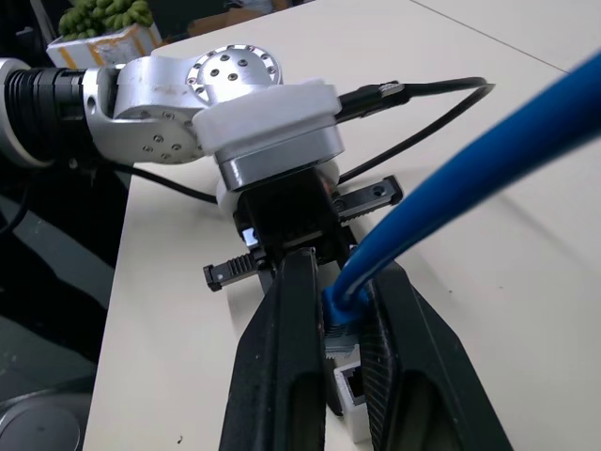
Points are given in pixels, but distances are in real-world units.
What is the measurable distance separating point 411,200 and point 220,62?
0.591 ft

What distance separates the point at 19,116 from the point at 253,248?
0.165 meters

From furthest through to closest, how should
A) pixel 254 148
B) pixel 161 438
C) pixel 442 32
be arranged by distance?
1. pixel 442 32
2. pixel 161 438
3. pixel 254 148

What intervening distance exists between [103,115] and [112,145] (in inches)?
0.78

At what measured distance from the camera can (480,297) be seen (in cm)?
19.8

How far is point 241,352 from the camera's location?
65 mm

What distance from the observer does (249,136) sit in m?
0.133

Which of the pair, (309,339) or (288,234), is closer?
(309,339)

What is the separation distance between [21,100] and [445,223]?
252mm

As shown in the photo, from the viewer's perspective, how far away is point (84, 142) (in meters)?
0.221

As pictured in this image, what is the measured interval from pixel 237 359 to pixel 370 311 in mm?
28

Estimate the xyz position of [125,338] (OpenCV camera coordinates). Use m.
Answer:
(-0.109, 0.071, 0.233)

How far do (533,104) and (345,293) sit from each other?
4.6 centimetres

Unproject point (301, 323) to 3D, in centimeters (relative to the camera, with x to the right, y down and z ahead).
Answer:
(0.1, 1.7, 6.6)

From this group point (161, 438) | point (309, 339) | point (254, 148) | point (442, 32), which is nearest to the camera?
point (309, 339)

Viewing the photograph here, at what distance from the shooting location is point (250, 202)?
0.167 m

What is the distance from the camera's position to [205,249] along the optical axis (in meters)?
0.266

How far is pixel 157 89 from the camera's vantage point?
0.652ft

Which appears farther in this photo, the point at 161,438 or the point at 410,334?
the point at 161,438

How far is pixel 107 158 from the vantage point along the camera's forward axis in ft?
0.759

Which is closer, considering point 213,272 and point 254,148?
point 254,148

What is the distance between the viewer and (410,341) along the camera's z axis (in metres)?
0.064

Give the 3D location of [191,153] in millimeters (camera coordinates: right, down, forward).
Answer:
(-67, -46, 234)
